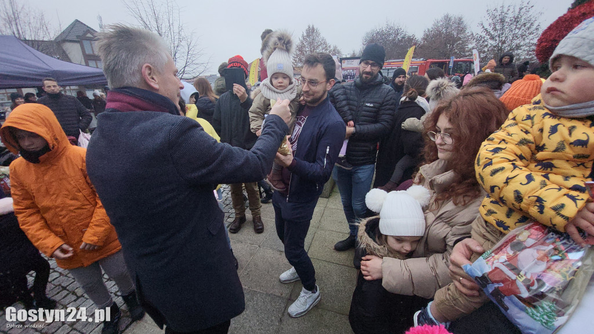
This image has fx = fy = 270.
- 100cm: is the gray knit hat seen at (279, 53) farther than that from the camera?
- Yes
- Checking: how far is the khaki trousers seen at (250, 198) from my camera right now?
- 280cm
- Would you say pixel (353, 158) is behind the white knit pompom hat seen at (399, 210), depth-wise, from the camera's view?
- Yes
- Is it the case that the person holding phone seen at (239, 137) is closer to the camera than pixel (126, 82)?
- No
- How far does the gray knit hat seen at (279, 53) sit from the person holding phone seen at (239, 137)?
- 105cm
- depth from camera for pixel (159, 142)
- 105cm
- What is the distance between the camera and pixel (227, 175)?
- 112cm
